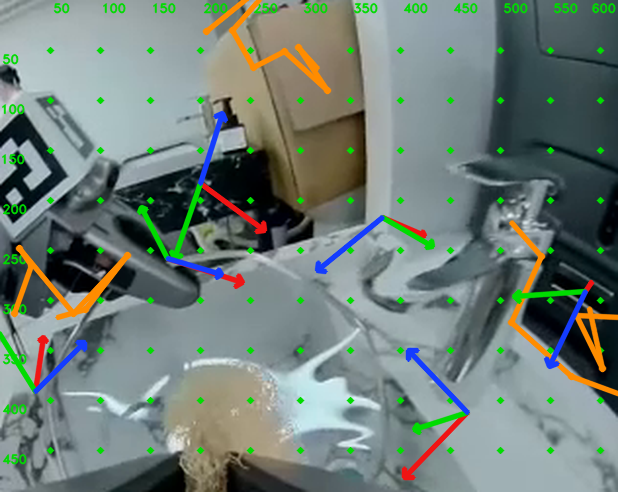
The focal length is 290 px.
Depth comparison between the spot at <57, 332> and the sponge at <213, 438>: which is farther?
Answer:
the spot at <57, 332>
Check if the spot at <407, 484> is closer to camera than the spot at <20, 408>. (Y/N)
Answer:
N
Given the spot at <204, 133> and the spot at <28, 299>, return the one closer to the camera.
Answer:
the spot at <28, 299>
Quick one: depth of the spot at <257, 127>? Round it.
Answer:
~81 centimetres
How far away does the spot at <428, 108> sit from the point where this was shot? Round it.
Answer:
~71 centimetres
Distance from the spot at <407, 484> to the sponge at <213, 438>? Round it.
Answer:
~25 centimetres
